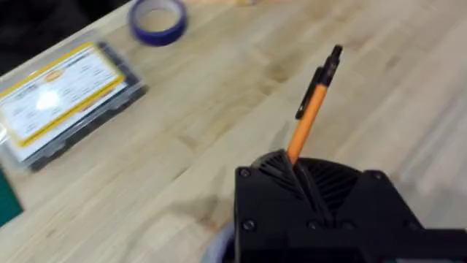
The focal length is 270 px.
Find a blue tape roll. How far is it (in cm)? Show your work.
Position in the image: (161, 37)
Endpoints: (129, 23), (187, 23)
Apparent size = 187 - 129 = 58 px
True size ~ 9.3 cm
Depth = focal length * true size / apparent size = 270 * 9.3 / 58 = 43.3 cm
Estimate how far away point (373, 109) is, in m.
0.42
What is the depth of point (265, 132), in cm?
39.8
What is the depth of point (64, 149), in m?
0.38
